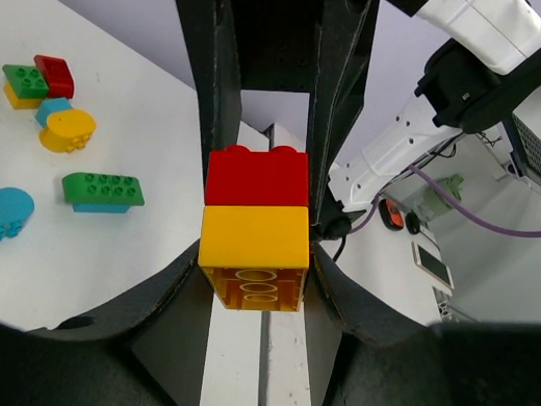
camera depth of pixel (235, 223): 118 millimeters
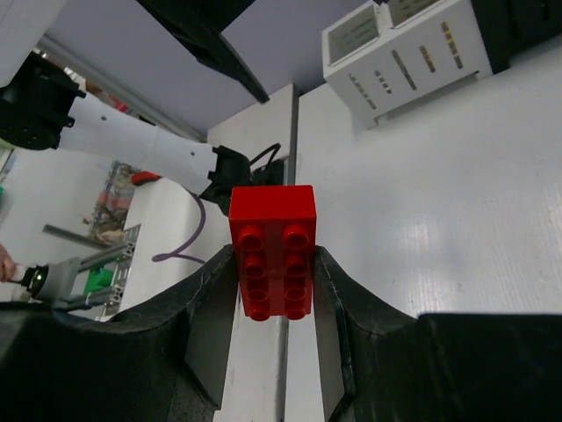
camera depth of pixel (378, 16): 453 millimeters
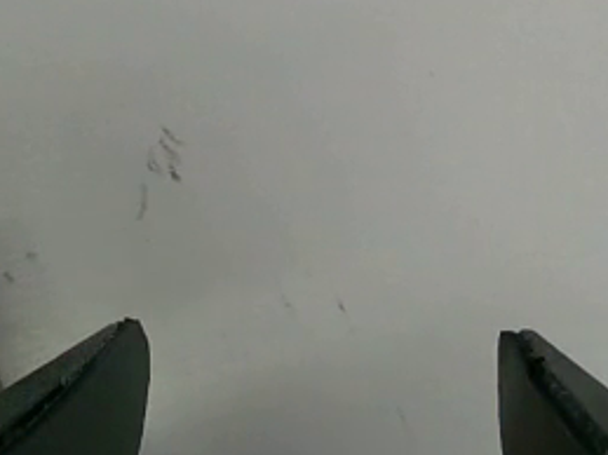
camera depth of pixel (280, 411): 400 millimeters
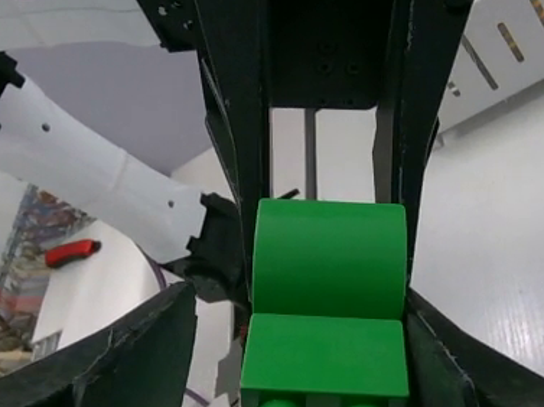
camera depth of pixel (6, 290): 2212 millimeters
